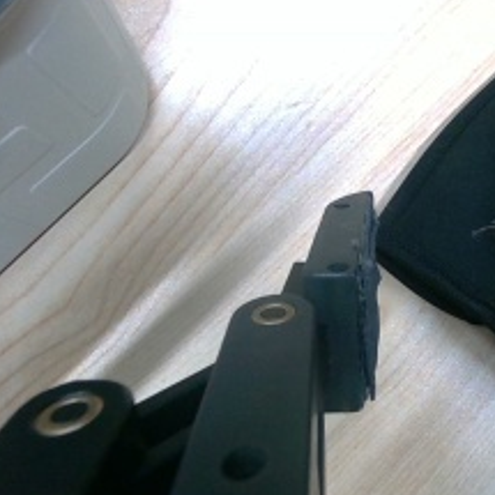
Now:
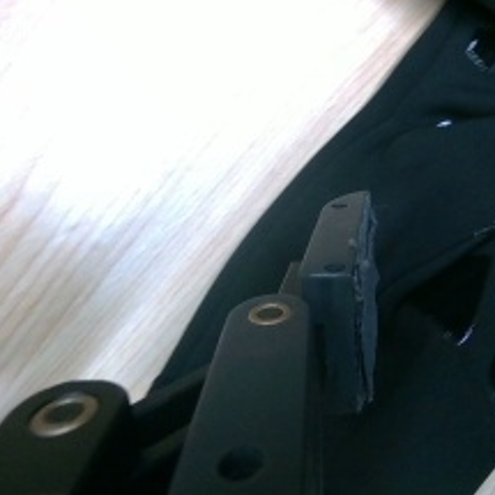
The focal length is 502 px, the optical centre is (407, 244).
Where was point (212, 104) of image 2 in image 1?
[422, 1]
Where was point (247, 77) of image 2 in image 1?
out of view
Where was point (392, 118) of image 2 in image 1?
out of view
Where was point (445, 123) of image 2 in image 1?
out of view
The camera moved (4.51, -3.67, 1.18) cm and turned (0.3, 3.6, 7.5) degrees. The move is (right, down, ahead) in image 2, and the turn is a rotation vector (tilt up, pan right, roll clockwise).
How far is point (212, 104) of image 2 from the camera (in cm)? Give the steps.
Match in image 1: (422, 1)
Lens distortion: small
Without the rotation = (422, 1) rotated by (-0.3, -3.6, -7.5) degrees = (359, 6)
Disparity in x = 359 - 212 = 147 px
Pixels from centre = 359 - 407 = -48 px
Depth = (focal length * move right - pixels from centre * move ahead) / disparity = (502 * 4.51 - (-48) * 1.18) / 147 = (2264.02 - (-56.64)) / 147 = 2320.66 / 147 = 15.8 cm
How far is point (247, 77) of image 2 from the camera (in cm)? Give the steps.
Match in image 1: out of view, so can't triangulate
Estimated depth: about 16.0 cm
